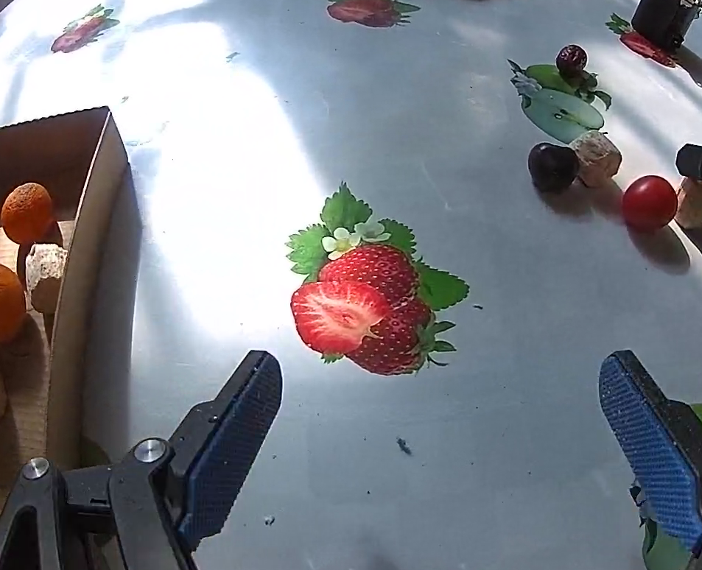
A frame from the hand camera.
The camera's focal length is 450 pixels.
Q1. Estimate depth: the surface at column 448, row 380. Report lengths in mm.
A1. 173 millimeters

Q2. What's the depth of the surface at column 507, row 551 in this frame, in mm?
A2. 139 millimeters

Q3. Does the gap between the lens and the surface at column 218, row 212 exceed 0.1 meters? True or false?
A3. true

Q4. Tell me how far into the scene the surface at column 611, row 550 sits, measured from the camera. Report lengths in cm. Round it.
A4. 13 centimeters

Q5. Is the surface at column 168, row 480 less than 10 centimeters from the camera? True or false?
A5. true

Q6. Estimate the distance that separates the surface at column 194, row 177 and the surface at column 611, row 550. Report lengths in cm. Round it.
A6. 26 centimeters

